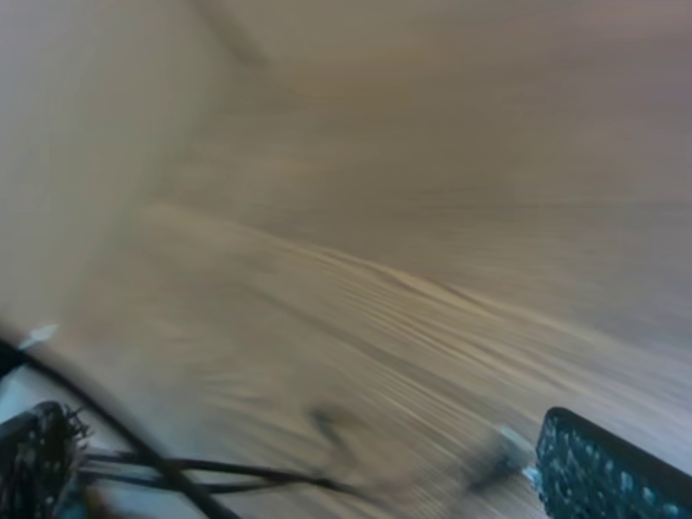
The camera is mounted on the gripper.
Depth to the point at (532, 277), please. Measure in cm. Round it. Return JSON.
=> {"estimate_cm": 36}
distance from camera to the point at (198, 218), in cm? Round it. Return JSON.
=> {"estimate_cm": 73}
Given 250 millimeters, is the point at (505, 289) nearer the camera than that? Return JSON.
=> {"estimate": false}
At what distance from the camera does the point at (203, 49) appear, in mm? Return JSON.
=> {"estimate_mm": 980}
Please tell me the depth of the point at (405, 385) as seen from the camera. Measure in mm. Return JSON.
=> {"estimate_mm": 363}
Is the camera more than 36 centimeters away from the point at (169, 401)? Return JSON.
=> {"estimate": true}
